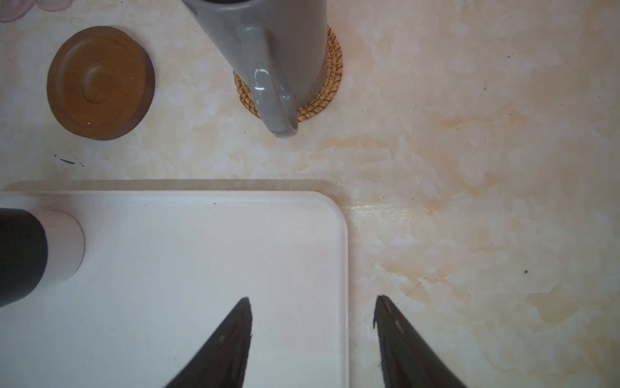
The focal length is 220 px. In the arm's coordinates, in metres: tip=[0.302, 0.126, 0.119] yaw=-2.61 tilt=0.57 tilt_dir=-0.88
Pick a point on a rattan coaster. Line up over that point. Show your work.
Rattan coaster: pixel (332, 80)
Going straight down, the gripper lands at: (321, 256)
Error right in the picture ≈ 0.012 m
Error up in the picture ≈ 0.152 m
Picture right, in the arm's axes = (cos(yaw), sin(yaw)) = (cos(-2.61), sin(-2.61)) = (-0.862, -0.507)
Picture up, in the arm's axes = (-sin(yaw), cos(yaw)) = (0.507, -0.862)
Move = error right × picture right + error up × picture up = 0.012 × (-0.862, -0.507) + 0.152 × (0.507, -0.862) = (0.067, -0.137) m
Goal = tip + move = (0.302, 0.126) + (0.067, -0.137) = (0.369, -0.011) m
Length of the move = √(0.067² + (-0.137)²) = 0.153 m
Lined up before moving (within 0.02 m)? 0.153 ≥ 0.02, so no
